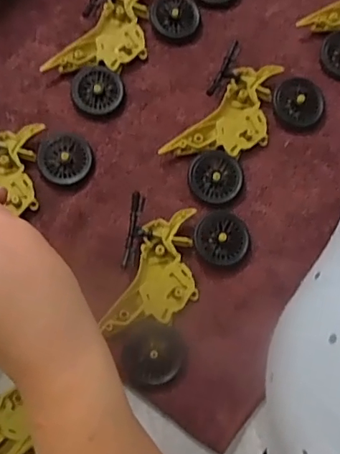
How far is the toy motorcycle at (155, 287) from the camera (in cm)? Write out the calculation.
Endpoints: (184, 208), (148, 388)
Real span ≈ 11.6 cm
Span in the image = sqrt((184 - 148)^2 + (388 - 208)^2) = 184 px
Focal length ≈ 500 px
Distance from the camera = focal length * real span / span in the image = 500 * 11.6 / 184 = 31.5 cm
